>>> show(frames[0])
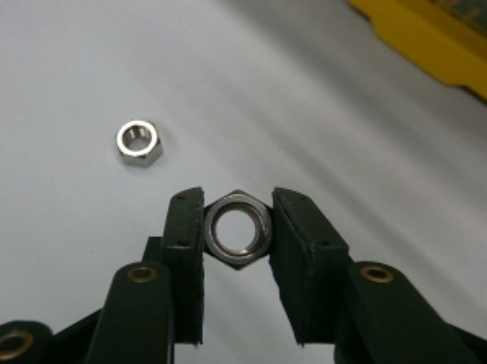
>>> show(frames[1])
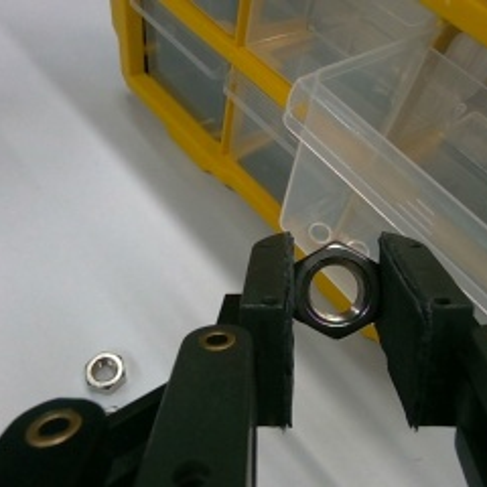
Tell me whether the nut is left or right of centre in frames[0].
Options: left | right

left

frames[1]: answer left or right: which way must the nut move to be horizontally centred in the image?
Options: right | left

right

